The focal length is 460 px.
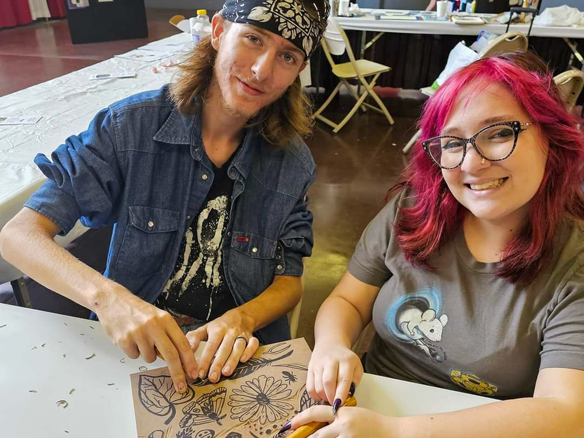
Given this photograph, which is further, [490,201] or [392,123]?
[392,123]

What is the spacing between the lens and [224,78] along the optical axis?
122cm

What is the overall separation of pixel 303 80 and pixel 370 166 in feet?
3.12

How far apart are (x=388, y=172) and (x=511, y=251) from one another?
308cm

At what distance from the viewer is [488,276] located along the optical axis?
100cm

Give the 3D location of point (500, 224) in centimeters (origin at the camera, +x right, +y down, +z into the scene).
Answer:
(46, 1, 102)

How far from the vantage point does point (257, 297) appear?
1252mm

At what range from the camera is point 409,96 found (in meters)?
5.93

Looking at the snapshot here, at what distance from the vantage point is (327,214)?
3.36 meters

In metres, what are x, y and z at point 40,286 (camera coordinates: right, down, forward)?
(-1.12, 0.30, 2.06)

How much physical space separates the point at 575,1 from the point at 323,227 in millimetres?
5890

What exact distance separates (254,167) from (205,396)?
26.7 inches

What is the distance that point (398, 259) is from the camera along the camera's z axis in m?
1.11

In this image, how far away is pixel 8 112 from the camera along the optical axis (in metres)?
2.08

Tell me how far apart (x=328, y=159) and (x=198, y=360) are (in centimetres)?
342

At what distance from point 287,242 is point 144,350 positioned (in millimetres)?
551

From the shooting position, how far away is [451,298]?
1025 mm

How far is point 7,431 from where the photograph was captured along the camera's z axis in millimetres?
781

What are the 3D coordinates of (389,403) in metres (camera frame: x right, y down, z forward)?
(0.18, 0.34, 0.86)

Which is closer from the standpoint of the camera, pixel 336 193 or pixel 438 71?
pixel 336 193

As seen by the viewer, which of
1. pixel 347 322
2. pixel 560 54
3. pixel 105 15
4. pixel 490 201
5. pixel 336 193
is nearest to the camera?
pixel 490 201

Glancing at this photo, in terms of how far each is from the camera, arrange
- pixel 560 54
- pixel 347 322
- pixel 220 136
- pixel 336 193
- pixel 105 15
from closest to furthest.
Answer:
pixel 347 322 → pixel 220 136 → pixel 336 193 → pixel 560 54 → pixel 105 15
